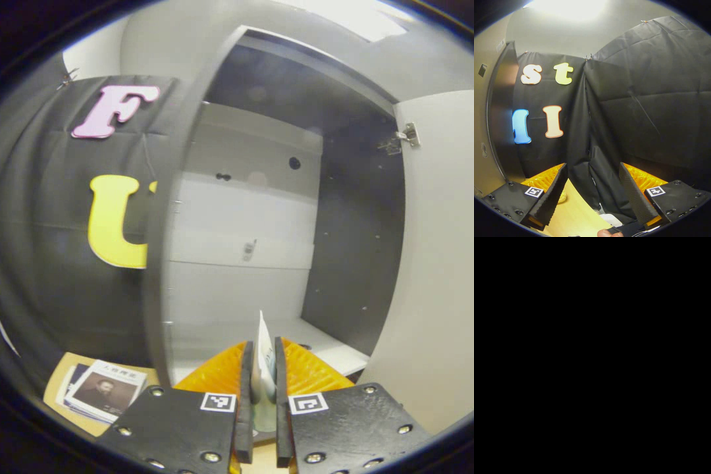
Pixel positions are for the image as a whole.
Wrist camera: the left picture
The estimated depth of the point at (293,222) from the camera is 538 millimeters.
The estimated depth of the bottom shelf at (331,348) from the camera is 357 millimeters.
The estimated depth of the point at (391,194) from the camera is 308 millimeters.
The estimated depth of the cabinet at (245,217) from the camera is 498 millimeters.
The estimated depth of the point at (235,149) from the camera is 490 millimeters.
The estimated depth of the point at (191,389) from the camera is 71 millimeters.
